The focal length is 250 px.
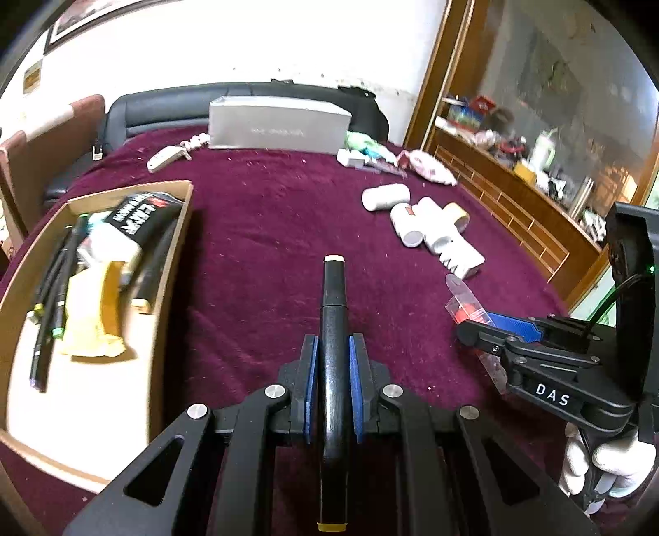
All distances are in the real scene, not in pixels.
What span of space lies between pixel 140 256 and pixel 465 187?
130.3 cm

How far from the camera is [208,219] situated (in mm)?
268

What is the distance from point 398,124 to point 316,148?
1.57 m

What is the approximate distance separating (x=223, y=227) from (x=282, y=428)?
245mm

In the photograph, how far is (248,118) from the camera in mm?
399

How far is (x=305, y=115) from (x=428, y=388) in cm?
49.4

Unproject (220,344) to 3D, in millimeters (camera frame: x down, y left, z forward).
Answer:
(48, 80, 168)

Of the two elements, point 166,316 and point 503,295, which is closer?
point 166,316

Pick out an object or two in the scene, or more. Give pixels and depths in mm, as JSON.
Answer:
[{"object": "white remote", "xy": [164, 158], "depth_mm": 341}, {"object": "black marker", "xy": [333, 297], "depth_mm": 132}, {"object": "open cardboard box", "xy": [175, 256], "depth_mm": 184}]

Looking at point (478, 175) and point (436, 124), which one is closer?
point (478, 175)

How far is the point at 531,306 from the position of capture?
0.29 m

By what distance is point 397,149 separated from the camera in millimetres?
664

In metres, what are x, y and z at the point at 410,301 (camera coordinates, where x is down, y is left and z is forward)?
(0.022, -0.080, 0.242)

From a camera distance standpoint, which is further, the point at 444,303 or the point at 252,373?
the point at 444,303

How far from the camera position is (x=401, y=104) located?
1521 millimetres

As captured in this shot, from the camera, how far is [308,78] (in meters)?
1.27

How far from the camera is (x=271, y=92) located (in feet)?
3.79

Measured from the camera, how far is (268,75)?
1187 mm
